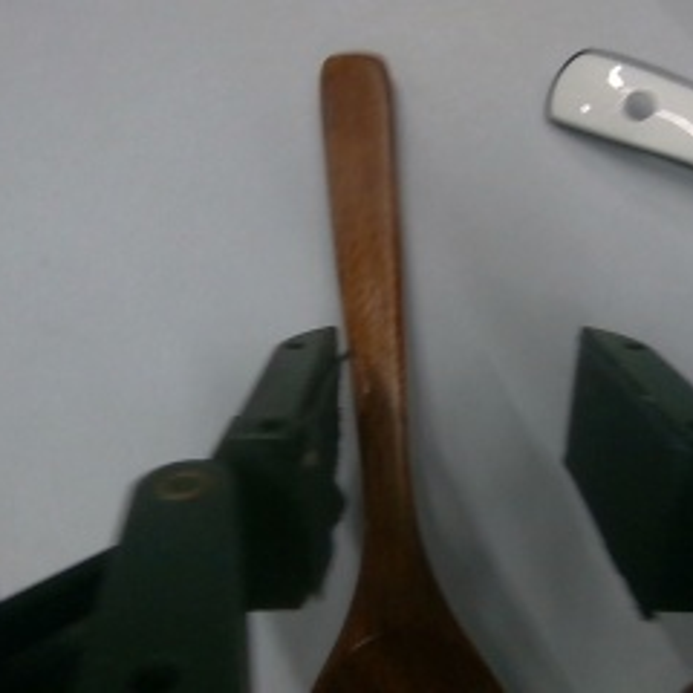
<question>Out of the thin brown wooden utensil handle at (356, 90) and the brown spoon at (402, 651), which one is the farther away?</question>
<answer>The thin brown wooden utensil handle.</answer>
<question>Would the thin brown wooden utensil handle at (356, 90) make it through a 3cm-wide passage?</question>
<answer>Yes.</answer>
